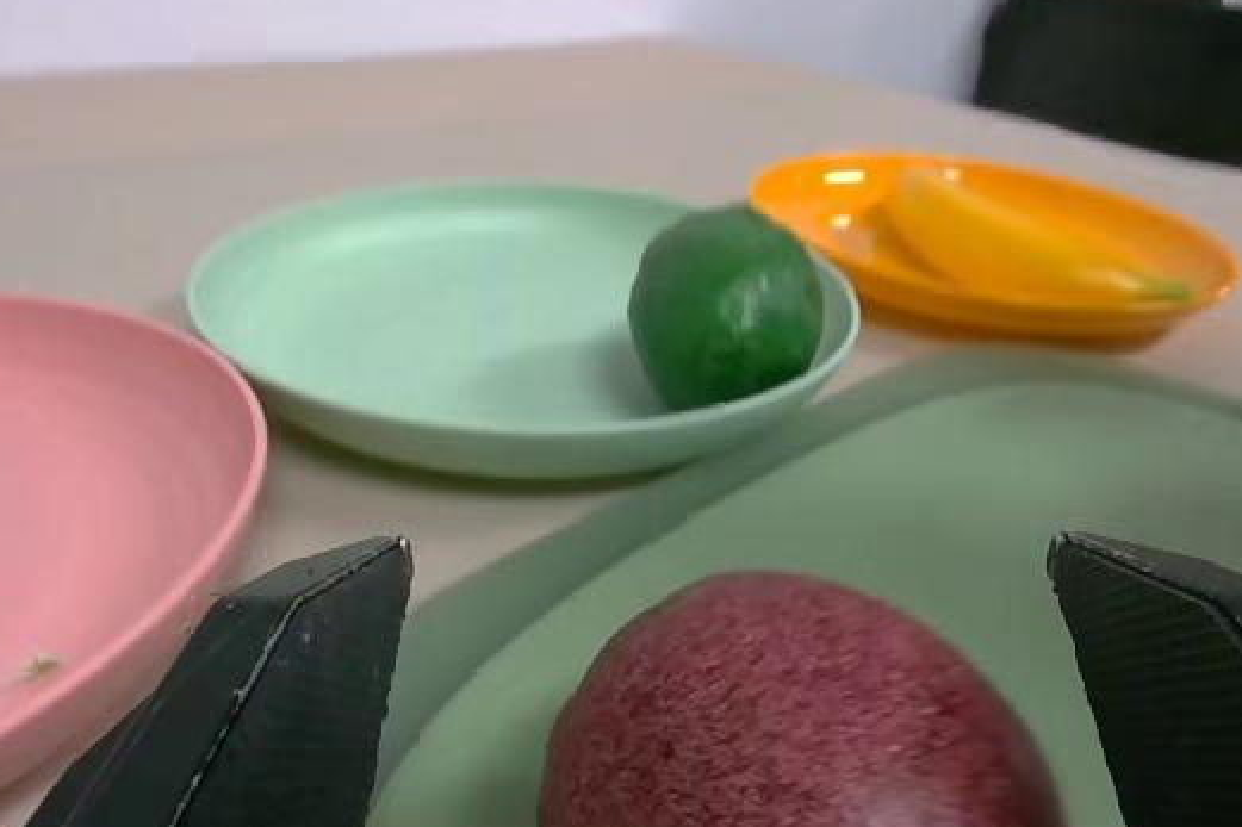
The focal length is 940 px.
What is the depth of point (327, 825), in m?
0.077
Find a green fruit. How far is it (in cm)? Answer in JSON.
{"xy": [725, 308], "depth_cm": 23.5}
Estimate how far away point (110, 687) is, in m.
0.153
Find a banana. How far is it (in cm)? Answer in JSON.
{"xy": [985, 244], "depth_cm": 35.4}
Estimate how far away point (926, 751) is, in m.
0.095
